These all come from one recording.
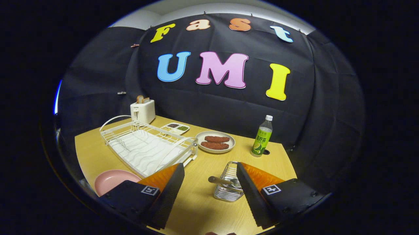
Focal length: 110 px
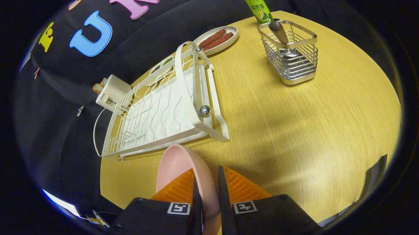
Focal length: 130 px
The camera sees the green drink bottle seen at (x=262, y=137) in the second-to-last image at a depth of 15.6 in.
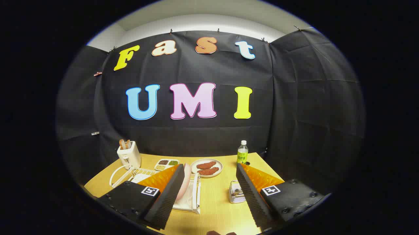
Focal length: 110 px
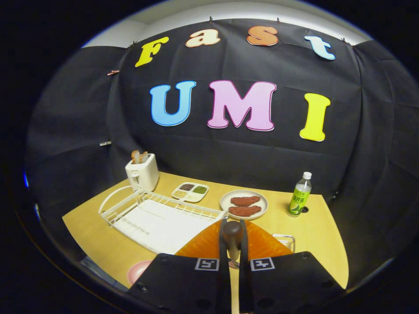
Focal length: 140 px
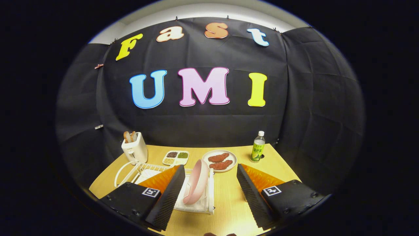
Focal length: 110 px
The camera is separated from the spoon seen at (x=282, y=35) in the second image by 5.3 in.
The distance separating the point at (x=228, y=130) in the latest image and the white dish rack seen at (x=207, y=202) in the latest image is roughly 22.2 in.
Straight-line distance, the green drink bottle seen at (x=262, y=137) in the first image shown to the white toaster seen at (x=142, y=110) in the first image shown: 24.4 in.
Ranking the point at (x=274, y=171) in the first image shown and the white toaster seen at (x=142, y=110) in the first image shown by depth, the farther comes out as the white toaster seen at (x=142, y=110) in the first image shown.
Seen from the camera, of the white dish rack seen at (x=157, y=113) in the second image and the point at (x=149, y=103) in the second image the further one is the point at (x=149, y=103) in the second image.
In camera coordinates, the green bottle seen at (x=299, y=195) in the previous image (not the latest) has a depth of 15.7 in.
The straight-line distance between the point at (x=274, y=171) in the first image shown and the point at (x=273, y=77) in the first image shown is 24.3 in.
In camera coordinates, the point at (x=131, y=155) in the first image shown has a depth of 11.8 in.
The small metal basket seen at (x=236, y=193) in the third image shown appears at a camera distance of 11.7 in.
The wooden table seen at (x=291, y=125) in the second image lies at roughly 7.0 in from the camera.
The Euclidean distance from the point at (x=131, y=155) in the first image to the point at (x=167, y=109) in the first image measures 21.6 in.
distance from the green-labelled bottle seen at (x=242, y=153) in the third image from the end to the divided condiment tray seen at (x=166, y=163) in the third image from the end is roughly 18.3 in
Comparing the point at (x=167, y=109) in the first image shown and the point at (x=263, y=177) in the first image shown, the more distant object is the point at (x=167, y=109) in the first image shown.
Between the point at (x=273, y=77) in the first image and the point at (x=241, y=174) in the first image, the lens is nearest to the point at (x=241, y=174) in the first image.
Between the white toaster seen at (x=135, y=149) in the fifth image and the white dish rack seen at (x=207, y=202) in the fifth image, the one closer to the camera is the white dish rack.
